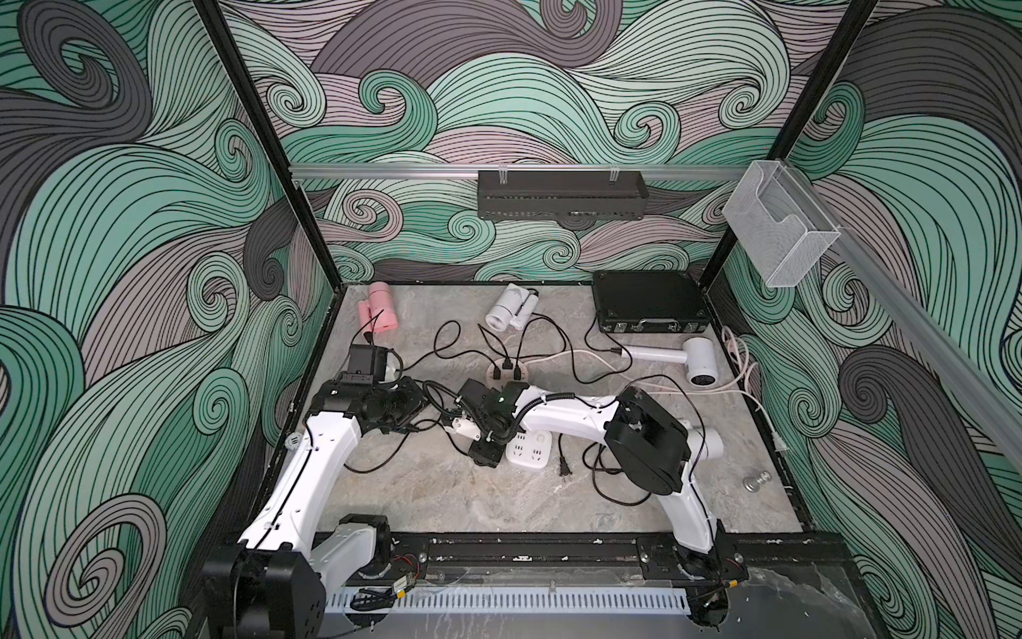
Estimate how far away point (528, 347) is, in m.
1.082
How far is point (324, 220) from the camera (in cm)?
110.0
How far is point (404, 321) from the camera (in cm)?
114.2
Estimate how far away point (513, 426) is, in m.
0.650
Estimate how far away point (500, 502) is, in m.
0.822
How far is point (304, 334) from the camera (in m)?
1.089
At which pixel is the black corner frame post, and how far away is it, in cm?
(717, 267), 119.2 cm
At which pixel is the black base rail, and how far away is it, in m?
(606, 558), 0.759 m
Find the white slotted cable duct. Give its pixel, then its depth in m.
(472, 601), 0.709 m
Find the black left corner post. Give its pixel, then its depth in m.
(299, 198), 1.015 m
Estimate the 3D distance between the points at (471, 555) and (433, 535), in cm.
8.5
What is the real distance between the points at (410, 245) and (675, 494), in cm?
95.1
